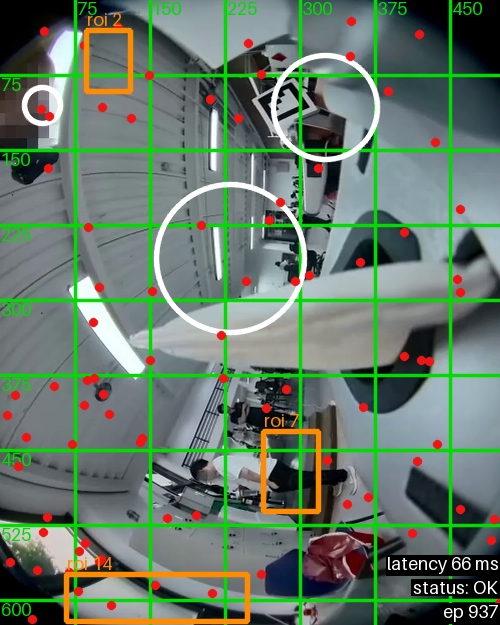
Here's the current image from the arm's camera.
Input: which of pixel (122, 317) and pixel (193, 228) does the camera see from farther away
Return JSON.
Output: {"estimate": "pixel (193, 228)"}
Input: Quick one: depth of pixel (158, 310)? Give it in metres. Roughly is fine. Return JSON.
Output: {"estimate_m": 2.1}
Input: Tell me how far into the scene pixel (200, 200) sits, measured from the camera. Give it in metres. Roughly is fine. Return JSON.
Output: {"estimate_m": 2.3}
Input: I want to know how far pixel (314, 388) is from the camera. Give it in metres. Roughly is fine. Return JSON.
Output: {"estimate_m": 2.7}
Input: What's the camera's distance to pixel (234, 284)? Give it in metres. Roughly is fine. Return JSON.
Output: {"estimate_m": 4.9}
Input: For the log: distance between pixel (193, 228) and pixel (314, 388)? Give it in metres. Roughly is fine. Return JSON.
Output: {"estimate_m": 3.8}
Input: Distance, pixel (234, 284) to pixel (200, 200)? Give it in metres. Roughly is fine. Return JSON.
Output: {"estimate_m": 2.9}
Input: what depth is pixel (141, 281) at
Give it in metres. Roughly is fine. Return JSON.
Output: {"estimate_m": 1.7}
